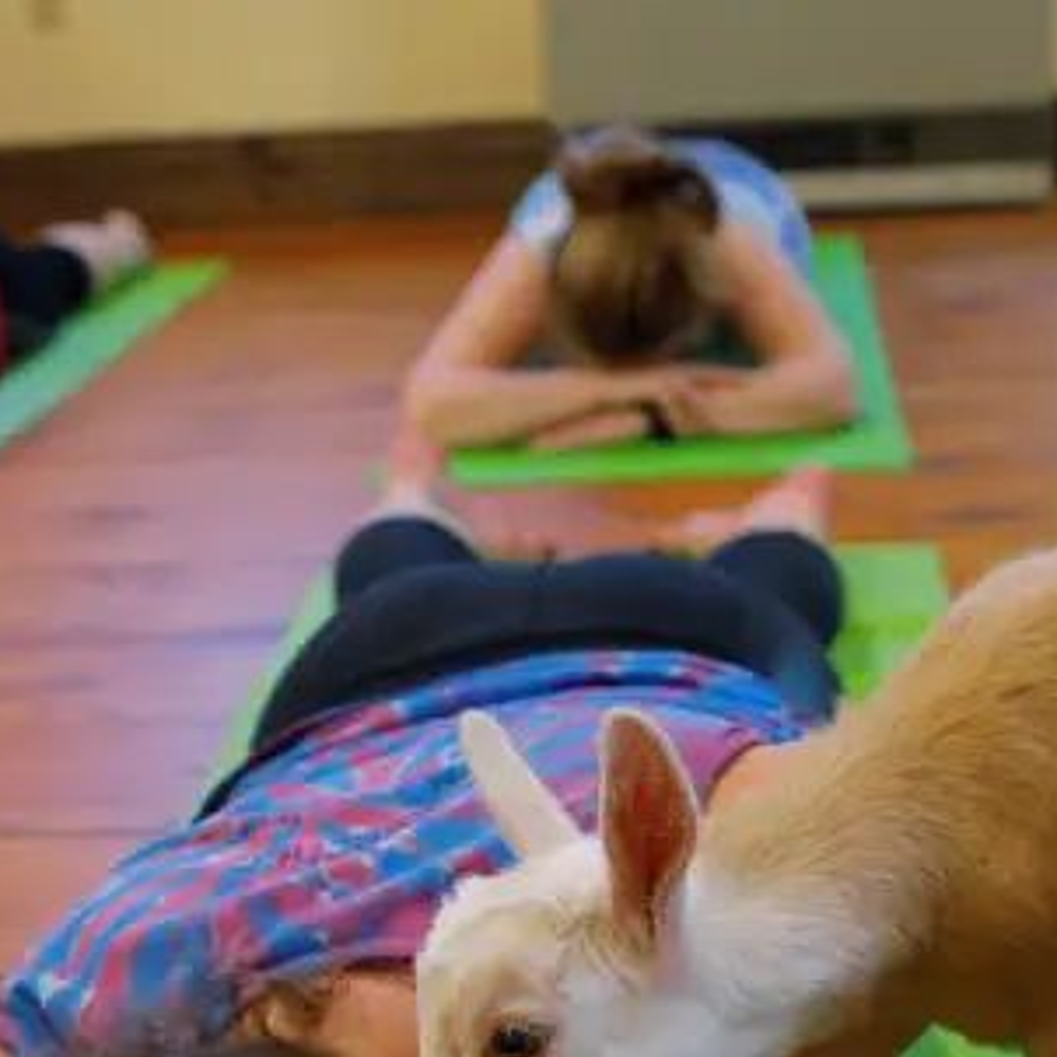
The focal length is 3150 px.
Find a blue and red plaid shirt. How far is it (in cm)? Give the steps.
Pixel: (383, 890)
Endpoints: (33, 946), (803, 729)
Size in pixels = sqrt((803 - 33)^2 + (946 - 729)^2) = 800 px
Physical size ≈ 36.5 cm
Depth = focal length * physical size / size in pixels = 3150 * 36.5 / 800 = 143.7 cm
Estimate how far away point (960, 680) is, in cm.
120.1
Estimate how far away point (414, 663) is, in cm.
173.8
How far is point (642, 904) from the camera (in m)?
1.118
